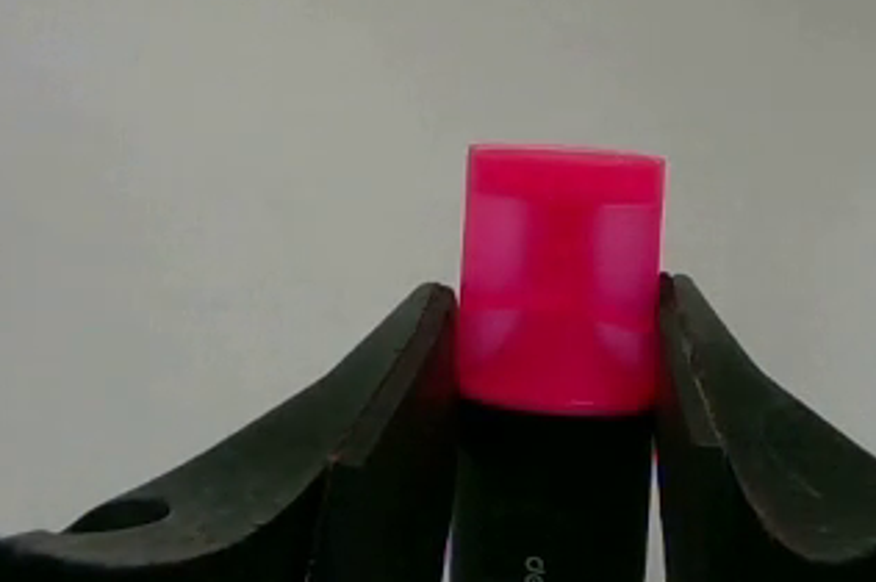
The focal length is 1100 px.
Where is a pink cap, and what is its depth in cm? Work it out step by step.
Pixel: (558, 281)
Endpoints: (556, 411), (565, 150)
Size in the image = sqrt((565 - 556)^2 + (411 - 150)^2) = 261 px
True size: about 3.1 cm
Depth = focal length * true size / size in the image = 1100 * 3.1 / 261 = 13.1 cm
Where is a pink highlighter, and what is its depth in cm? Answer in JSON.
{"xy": [558, 350], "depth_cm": 13.0}
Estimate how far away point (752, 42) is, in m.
0.359
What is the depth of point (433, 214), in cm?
37.0
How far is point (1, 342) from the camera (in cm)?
39.8
